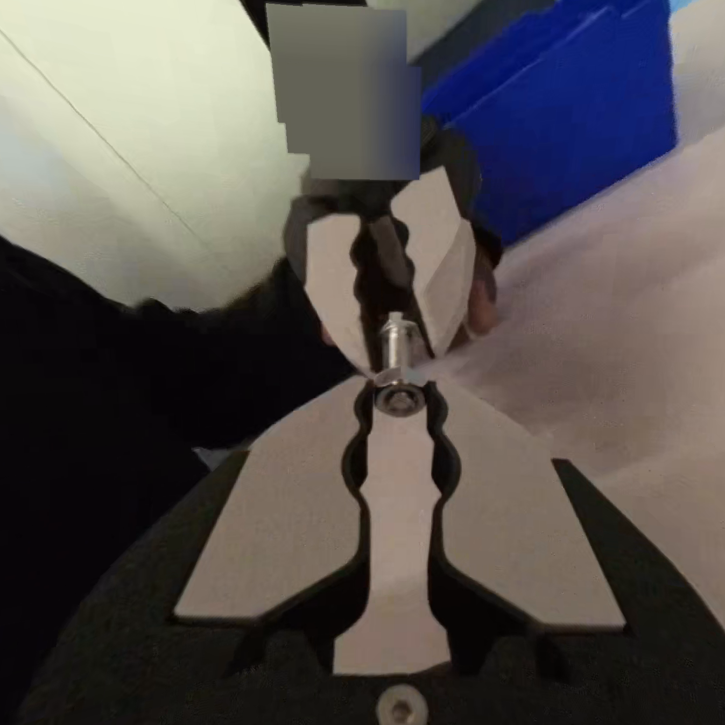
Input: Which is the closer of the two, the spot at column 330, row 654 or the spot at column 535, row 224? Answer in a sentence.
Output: Measured from the camera, the closer of the spot at column 330, row 654 and the spot at column 535, row 224 is the spot at column 330, row 654.
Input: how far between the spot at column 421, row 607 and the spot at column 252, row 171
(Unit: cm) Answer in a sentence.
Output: The actual distance between the spot at column 421, row 607 and the spot at column 252, row 171 is close to 134.6 centimeters.
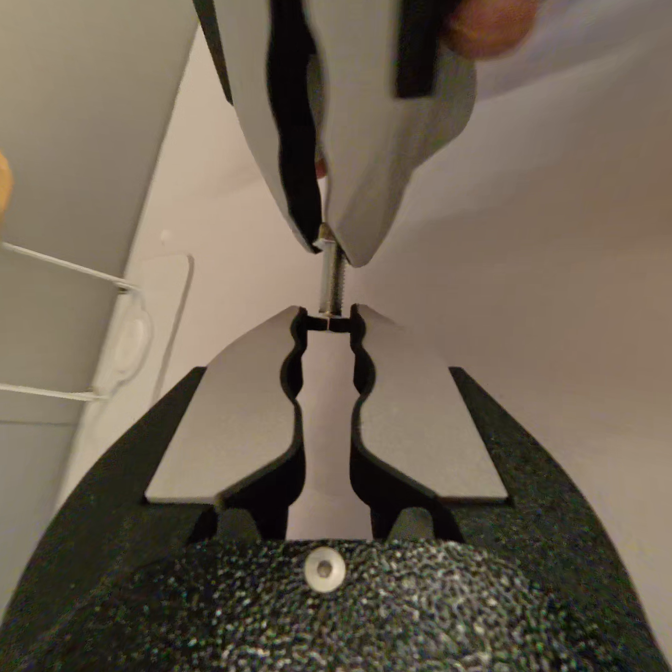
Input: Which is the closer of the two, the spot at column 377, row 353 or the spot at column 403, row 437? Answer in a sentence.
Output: Measured from the camera, the closer of the spot at column 377, row 353 and the spot at column 403, row 437 is the spot at column 403, row 437.
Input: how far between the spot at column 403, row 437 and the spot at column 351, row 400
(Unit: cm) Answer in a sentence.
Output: The actual distance between the spot at column 403, row 437 and the spot at column 351, row 400 is close to 12.1 centimeters.
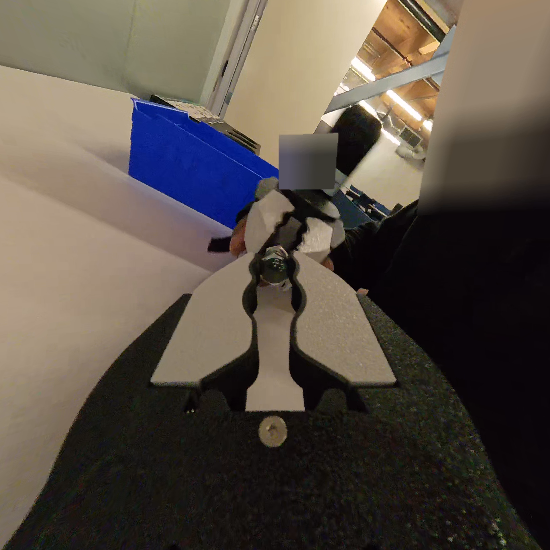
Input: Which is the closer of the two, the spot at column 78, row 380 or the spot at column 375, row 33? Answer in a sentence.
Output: Measured from the camera, the closer of the spot at column 78, row 380 and the spot at column 375, row 33 is the spot at column 78, row 380.
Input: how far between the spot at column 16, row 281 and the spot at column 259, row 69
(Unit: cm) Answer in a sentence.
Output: The actual distance between the spot at column 16, row 281 and the spot at column 259, row 69 is close to 286.9 centimeters.
